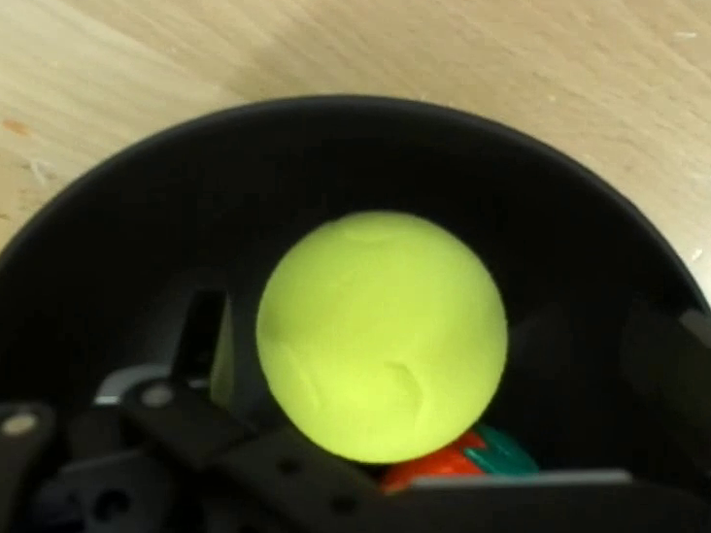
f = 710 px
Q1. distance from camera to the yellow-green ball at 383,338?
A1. Approximately 14.7 cm.

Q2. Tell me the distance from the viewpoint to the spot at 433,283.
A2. Close to 15.0 cm.

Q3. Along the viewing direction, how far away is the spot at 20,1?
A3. Approximately 19.1 cm.

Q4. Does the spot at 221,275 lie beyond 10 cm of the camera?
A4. Yes.

